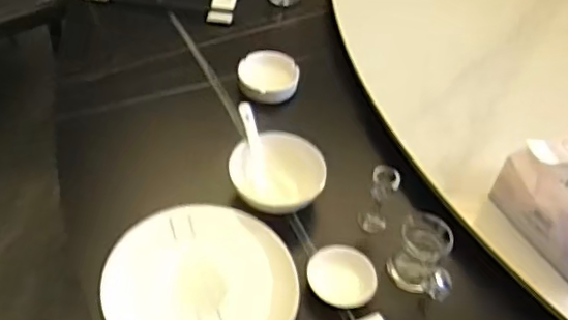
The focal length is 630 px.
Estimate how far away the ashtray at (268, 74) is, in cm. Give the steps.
Endpoints: (237, 77), (300, 77)
Physical size ≈ 9.0 cm
Size in the image = 300 - 237 = 63 px
Depth = focal length * physical size / size in the image = 630 * 9.0 / 63 = 90.0 cm
